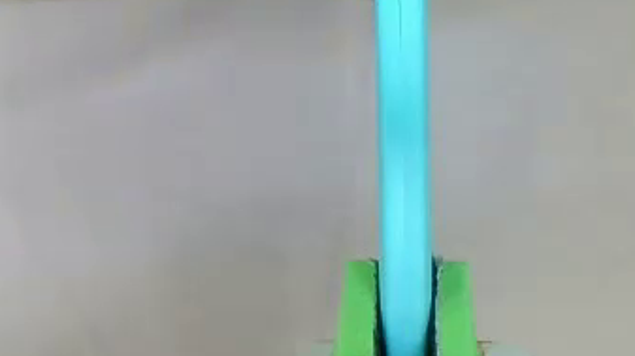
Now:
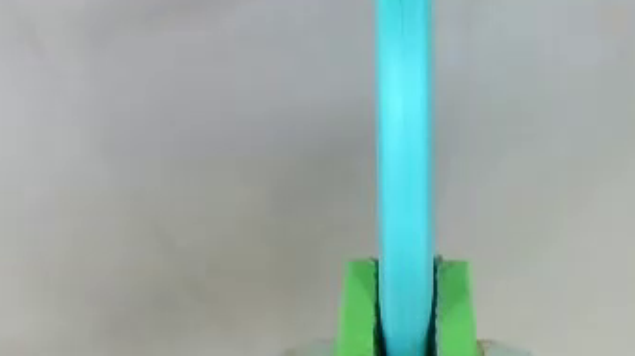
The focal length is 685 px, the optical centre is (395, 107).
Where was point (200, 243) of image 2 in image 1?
[108, 302]
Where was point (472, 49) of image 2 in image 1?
[374, 114]
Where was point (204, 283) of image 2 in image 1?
[111, 342]
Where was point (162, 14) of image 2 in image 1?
[77, 74]
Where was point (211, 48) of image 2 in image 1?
[122, 108]
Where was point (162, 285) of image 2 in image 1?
[71, 343]
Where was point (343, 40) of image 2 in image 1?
[249, 104]
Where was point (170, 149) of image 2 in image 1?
[80, 207]
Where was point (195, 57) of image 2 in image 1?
[106, 117]
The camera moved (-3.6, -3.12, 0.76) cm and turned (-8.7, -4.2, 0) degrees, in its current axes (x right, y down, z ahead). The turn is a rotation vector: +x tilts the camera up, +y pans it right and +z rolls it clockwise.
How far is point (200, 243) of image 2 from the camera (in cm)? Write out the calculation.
In image 1: (108, 302)
Lens distortion: too large to triangulate
Depth: about 52.7 cm
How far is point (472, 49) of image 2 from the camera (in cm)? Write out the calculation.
In image 1: (374, 114)
Lens distortion: small
With the camera's turn undone = (374, 114) rotated by (8.7, 4.2, 0) degrees = (424, 9)
Shift in x = 424 - 472 = -48 px
Pixels from centre = 424 - 395 = 29 px
Depth = (focal length * move right - pixels from centre * move ahead) / shift = (685 * (-3.6) - 29 * 0.76) / (-48) = (-2466 - 22.04) / (-48) = -2488.04 / (-48) = 51.8 cm
